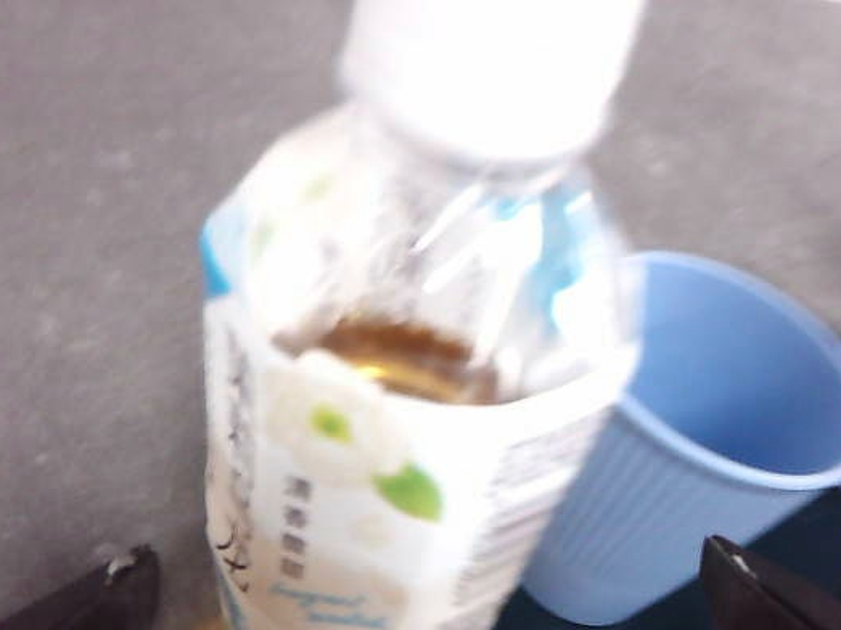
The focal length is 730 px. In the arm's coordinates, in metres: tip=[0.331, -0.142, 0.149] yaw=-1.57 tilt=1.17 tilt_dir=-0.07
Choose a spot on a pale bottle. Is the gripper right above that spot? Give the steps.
Pale bottle: at (391, 532)
Where the gripper would land: (439, 561)
Error right in the image ≈ -0.010 m
Error up in the image ≈ -0.006 m (measured parallel to the ground, though from here the point appears above the landing spot)
Image right, in the arm's axes = (cos(yaw), sin(yaw)) = (cos(-1.57), sin(-1.57)) = (0.001, -1.000)
Image up, in the arm's axes = (-sin(yaw), cos(yaw)) = (1.000, 0.001)
Move = error right × image right + error up × image up = -0.010 × (0.001, -1.000) + (-0.006) × (1.000, 0.001) = (-0.006, 0.010) m
New position = tip + move = (0.331, -0.142) + (-0.006, 0.010) = (0.325, -0.132) m
Length of the move = √((-0.006)² + 0.010²) = 0.012 m
Lined up (within 0.02 m)? 0.012 < 0.02, so yes
